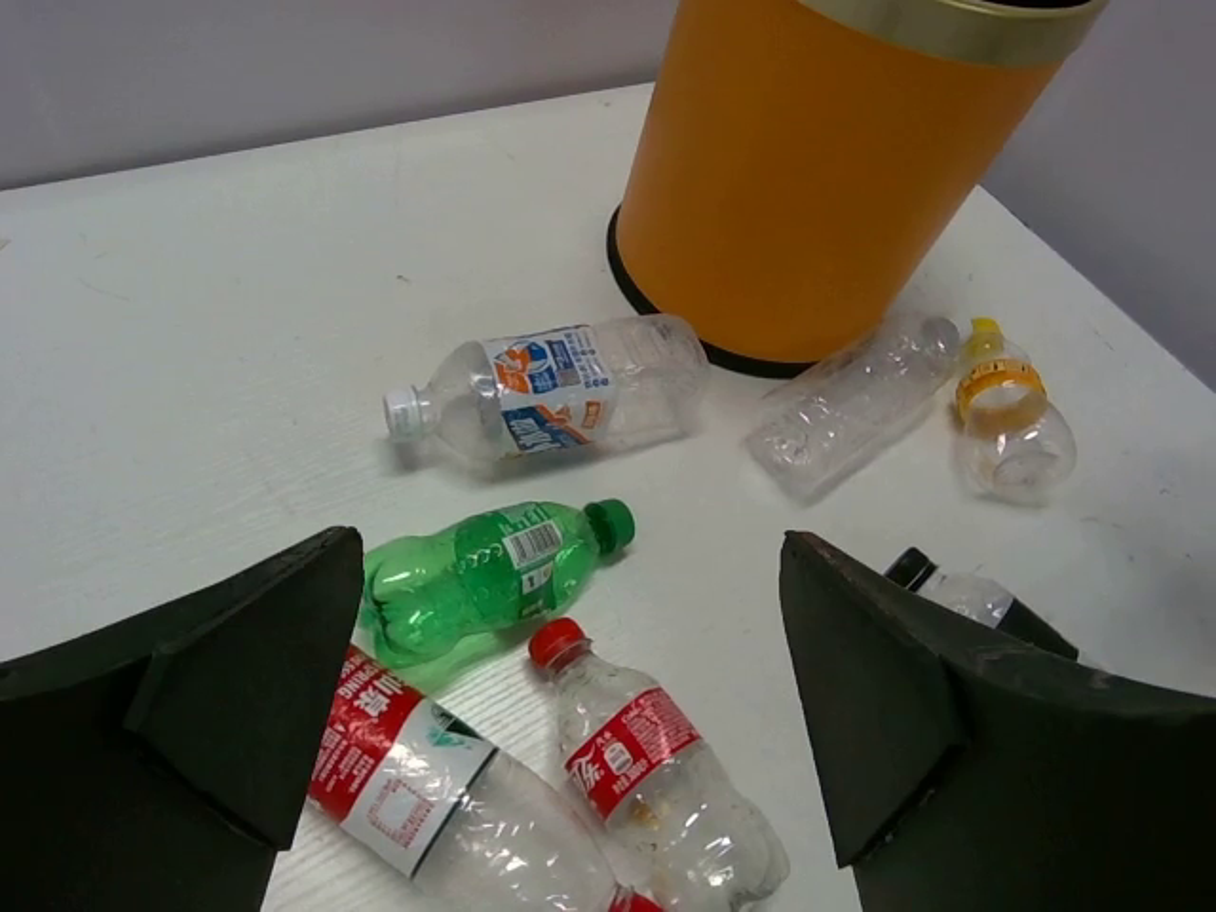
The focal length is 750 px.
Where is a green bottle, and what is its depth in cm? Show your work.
Location: (504, 569)
Edge pixels: (480, 515), (516, 624)
Size in pixels = √((516 - 480)² + (624 - 515)²) = 115 px
True size ≈ 5.8 cm
Depth = focal length × true size / size in pixels = 750 × 5.8 / 115 = 37.8 cm
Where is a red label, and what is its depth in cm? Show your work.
Location: (648, 732)
Edge pixels: (582, 791), (677, 709)
Size in pixels = √((677 - 582)² + (791 - 709)²) = 125 px
True size ≈ 5.7 cm
Depth = focal length × true size / size in pixels = 750 × 5.7 / 125 = 34.2 cm
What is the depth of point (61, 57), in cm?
47.0
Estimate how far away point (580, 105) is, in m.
0.693
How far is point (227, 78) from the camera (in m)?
0.531
